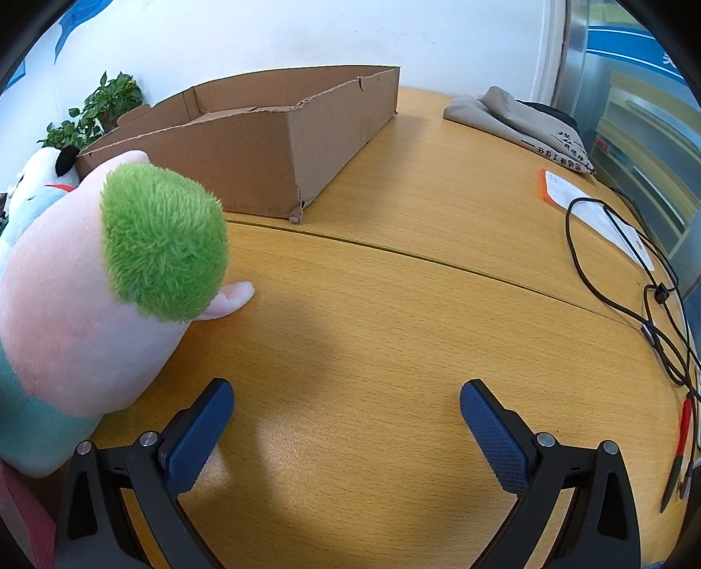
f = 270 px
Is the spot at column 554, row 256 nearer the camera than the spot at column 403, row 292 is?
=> No.
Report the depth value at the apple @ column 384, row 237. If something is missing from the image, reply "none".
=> none
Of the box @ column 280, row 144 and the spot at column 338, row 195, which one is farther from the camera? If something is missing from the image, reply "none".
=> Farther: the spot at column 338, row 195
